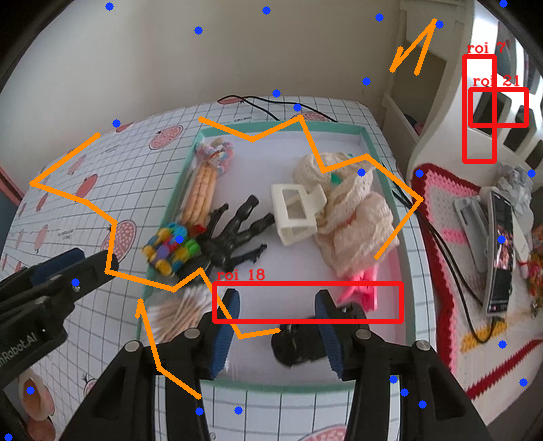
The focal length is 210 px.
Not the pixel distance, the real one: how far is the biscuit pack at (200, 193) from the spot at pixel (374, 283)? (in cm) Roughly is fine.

17 centimeters

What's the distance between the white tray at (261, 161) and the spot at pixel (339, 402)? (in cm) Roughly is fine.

27 centimeters

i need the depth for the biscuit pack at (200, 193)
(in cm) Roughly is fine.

19 centimeters

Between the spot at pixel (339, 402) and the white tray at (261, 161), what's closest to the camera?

The spot at pixel (339, 402)

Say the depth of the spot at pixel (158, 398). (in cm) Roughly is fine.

14 centimeters

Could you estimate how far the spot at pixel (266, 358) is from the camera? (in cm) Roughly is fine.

15 centimeters

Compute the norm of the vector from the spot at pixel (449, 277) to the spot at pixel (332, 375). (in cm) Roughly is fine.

17 centimeters

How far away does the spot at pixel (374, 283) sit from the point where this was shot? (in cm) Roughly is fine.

15 centimeters

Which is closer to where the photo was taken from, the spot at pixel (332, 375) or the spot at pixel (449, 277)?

The spot at pixel (332, 375)

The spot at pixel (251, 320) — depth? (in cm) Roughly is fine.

17 centimeters

